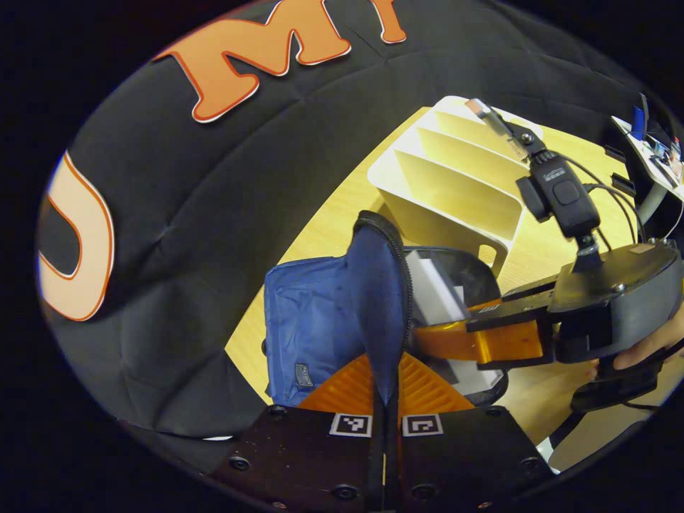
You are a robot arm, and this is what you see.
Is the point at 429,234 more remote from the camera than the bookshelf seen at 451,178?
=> yes
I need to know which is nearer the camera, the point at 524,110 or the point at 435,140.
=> the point at 435,140
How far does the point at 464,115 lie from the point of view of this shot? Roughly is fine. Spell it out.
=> thirty-three centimetres
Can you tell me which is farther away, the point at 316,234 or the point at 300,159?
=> the point at 316,234
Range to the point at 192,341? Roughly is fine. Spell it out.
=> forty-three centimetres
